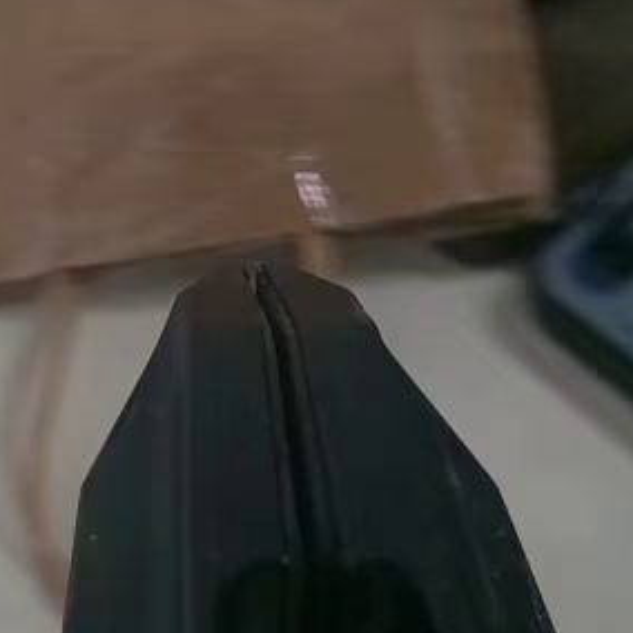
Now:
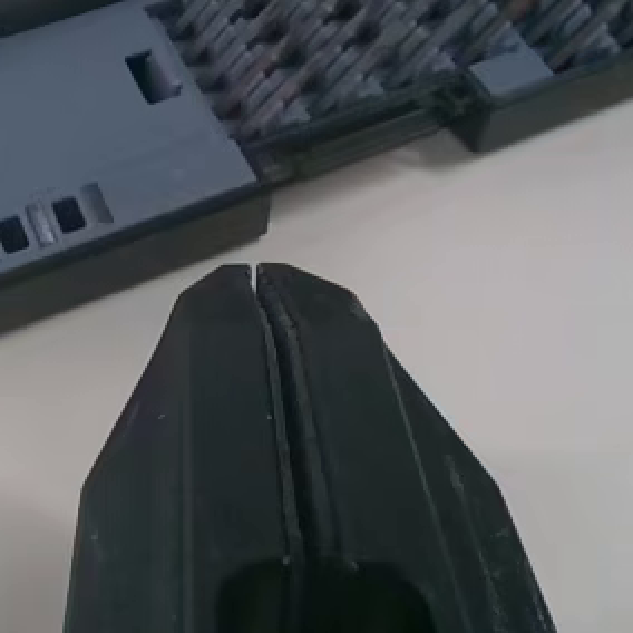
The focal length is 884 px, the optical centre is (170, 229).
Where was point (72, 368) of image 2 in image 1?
[500, 358]
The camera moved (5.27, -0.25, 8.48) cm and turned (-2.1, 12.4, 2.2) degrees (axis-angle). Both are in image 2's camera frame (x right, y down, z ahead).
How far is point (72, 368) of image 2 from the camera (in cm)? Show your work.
In image 1: (500, 358)
Lens distortion: small
Corrected for the turn = (500, 358) rotated by (2.1, -12.4, -2.2) degrees = (298, 310)
Parallax in x = 298 - 72 = 226 px
Pixels from centre = 298 - 170 = 128 px
Depth = (focal length * move right - pixels from centre * move ahead) / parallax = (884 * 5.27 - 128 * 8.48) / 226 = (4658.68 - 1085.44) / 226 = 3573.24 / 226 = 15.8 cm
